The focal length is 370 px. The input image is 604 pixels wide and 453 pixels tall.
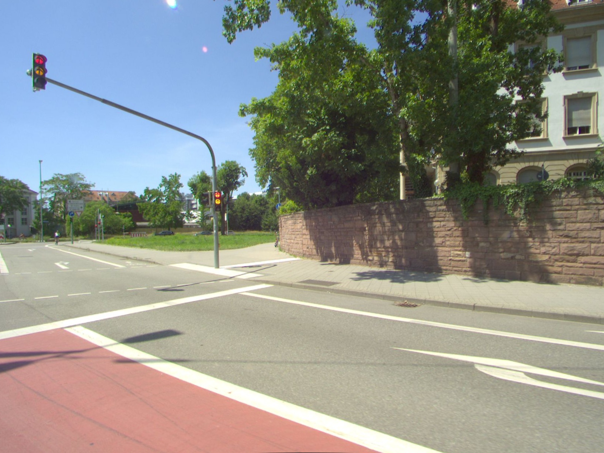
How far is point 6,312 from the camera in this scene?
23.7 ft

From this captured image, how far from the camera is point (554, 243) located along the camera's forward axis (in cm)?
944

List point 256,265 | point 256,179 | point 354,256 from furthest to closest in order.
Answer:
point 256,179, point 256,265, point 354,256

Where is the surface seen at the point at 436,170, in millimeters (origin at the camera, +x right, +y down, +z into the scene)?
(10531, -4245, 29096)

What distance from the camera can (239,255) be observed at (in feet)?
70.1

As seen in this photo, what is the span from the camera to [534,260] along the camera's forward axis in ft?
31.9

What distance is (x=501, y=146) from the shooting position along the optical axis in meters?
14.7

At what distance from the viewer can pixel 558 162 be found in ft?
85.1

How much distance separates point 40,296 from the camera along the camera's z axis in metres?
9.13

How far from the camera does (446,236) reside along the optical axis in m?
11.5

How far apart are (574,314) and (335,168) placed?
31.4ft

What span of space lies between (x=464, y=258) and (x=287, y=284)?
5382mm

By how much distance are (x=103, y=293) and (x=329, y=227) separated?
9.60 m

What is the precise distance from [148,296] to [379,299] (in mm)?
5635

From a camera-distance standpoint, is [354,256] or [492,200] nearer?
[492,200]

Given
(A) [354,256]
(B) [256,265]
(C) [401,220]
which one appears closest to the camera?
(C) [401,220]

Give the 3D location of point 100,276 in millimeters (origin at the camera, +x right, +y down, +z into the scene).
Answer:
(-7246, 1717, 13382)

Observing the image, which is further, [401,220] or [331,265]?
[331,265]

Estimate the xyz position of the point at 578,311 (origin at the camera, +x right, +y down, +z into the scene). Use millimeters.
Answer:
(5122, 1508, 6807)

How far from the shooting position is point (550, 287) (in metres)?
8.98

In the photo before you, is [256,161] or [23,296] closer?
[23,296]

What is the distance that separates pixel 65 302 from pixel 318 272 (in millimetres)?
7570

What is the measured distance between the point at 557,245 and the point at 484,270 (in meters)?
1.95
